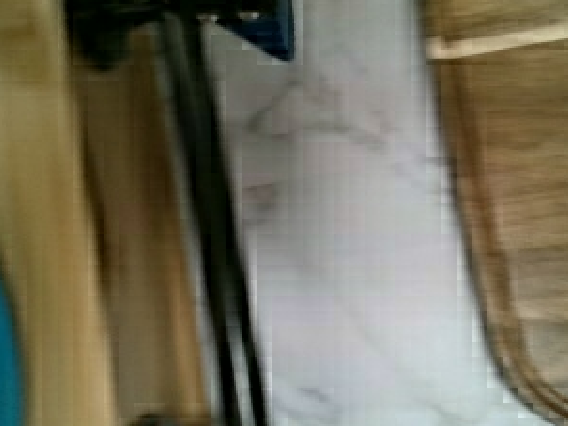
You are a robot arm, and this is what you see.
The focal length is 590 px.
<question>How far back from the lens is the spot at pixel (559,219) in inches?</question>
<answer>I'd estimate 12.8 in.</answer>
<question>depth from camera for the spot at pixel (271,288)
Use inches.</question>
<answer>Looks like 14.2 in.</answer>
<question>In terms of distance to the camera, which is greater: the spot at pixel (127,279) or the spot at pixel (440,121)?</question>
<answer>The spot at pixel (440,121) is deeper.</answer>
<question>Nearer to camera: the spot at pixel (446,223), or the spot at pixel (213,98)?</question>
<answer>The closer one is the spot at pixel (213,98).</answer>
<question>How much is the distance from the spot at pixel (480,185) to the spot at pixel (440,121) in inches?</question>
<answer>I'd say 1.9 in.</answer>
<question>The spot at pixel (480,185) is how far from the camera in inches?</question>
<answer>Its depth is about 13.2 in.</answer>
